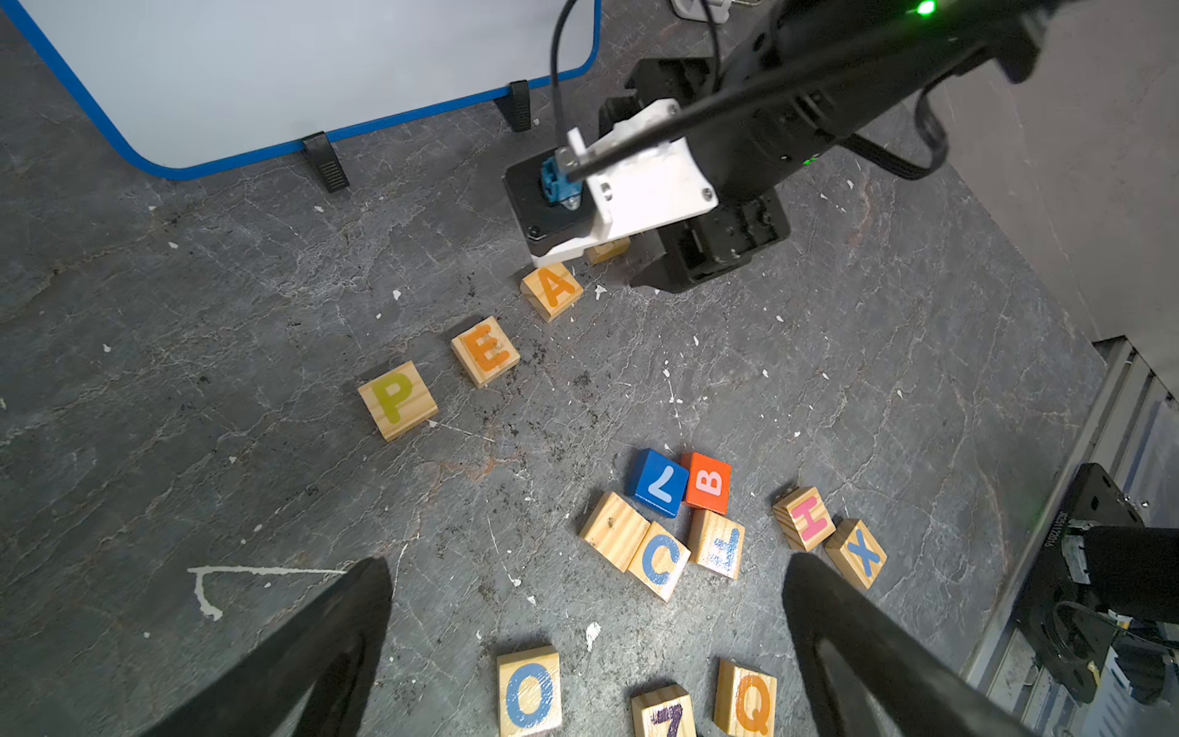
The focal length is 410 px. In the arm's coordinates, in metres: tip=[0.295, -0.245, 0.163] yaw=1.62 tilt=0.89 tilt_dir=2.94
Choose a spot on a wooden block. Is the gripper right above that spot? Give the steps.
Wooden block: at (399, 400)
Spot straight below the gripper: (511, 553)
Offset right in the image ≈ -0.066 m
Offset up in the image ≈ 0.071 m
Image right, in the arm's axes = (cos(yaw), sin(yaw)) = (cos(1.62), sin(1.62)) = (-0.049, 0.999)
Image up, in the arm's axes = (-sin(yaw), cos(yaw)) = (-0.999, -0.049)
Move = offset right × image right + offset up × image up = -0.066 × (-0.049, 0.999) + 0.071 × (-0.999, -0.049) = (-0.068, -0.069) m
Target = tip + move = (0.295, -0.245) + (-0.068, -0.069) = (0.227, -0.314) m
Distance to move = √((-0.068)² + (-0.069)²) = 0.097 m
Lined up (within 0.02 m)? 0.097 ≥ 0.02, so no
